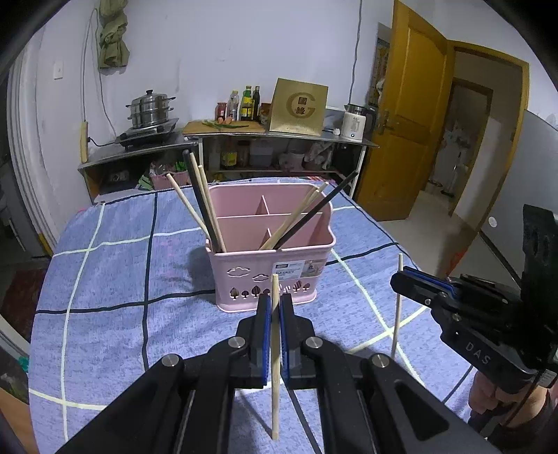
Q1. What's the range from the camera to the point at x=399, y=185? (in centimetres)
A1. About 159.5 cm.

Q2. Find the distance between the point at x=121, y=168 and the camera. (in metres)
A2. About 0.979 m.

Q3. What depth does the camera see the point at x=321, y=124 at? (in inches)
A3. About 41.8 in.

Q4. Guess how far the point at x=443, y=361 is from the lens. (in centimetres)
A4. About 22.2 cm.

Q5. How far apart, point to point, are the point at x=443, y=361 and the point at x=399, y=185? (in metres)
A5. About 1.737 m.

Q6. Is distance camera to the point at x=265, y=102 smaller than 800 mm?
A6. No.

